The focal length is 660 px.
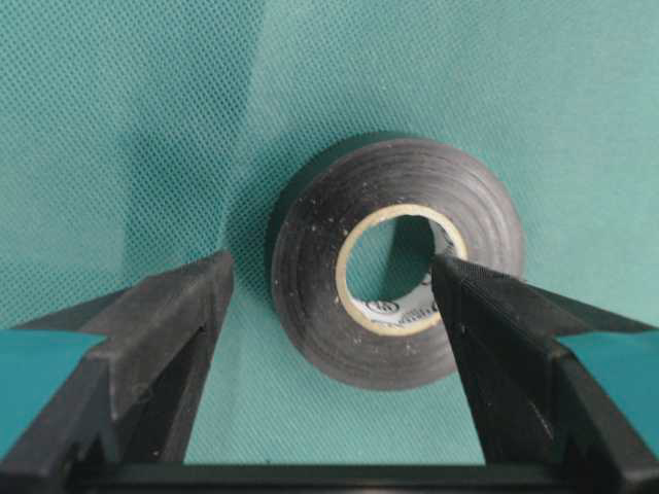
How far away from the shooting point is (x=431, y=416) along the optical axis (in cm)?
21.0

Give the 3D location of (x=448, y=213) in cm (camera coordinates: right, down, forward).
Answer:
(3.5, -0.8, 17.6)

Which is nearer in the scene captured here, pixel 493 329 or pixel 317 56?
pixel 493 329

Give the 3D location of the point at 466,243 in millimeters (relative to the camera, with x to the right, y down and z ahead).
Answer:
(41, 0, 180)

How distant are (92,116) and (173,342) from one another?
0.073 m

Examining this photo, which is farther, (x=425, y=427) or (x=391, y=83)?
(x=425, y=427)

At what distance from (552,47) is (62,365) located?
6.20 inches

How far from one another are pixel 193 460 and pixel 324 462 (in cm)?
4.3

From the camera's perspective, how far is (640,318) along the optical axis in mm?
216

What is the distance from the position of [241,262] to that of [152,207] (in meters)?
0.029

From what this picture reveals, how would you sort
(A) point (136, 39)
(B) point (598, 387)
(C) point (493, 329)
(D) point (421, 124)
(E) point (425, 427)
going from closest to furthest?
(B) point (598, 387)
(C) point (493, 329)
(A) point (136, 39)
(D) point (421, 124)
(E) point (425, 427)

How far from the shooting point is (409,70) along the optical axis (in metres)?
0.180

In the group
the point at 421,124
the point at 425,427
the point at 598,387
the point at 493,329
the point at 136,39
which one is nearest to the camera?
the point at 598,387

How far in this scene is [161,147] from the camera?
6.77 inches

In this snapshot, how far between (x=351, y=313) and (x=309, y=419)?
0.144 feet

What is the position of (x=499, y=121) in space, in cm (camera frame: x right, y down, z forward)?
(5.2, -3.5, 18.9)

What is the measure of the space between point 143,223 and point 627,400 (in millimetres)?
129

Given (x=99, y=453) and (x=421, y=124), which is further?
(x=421, y=124)

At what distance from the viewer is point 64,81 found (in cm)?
16.3

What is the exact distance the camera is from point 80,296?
17.7 cm

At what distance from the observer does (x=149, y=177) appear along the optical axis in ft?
0.570

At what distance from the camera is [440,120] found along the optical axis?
0.609 ft

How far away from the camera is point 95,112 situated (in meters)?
0.167
